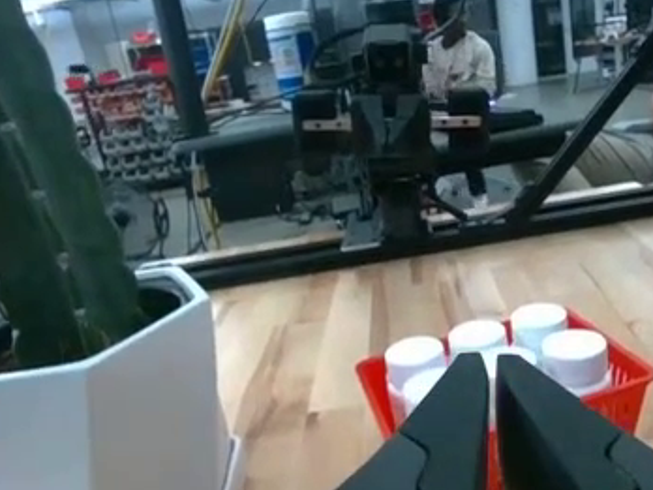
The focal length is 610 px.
how far away is pixel (98,224) from the camera in this shot
a: 34.4 cm
b: 52.9 cm
c: 81.3 cm
a
how far away is pixel (526,419) from the camera in this shot
a: 7.5 cm
b: 14.1 cm
a
how far away is pixel (319,119) from the camera in this shot
a: 60.3 cm
b: 187.4 cm
c: 106.3 cm
a
how far away is pixel (483,137) from the camera in this shot
a: 35.9 cm
b: 158.1 cm
c: 96.5 cm
d: 58.9 cm
d
how far away is pixel (134,111) from the camera in this shot
a: 223.1 cm
b: 331.0 cm
b
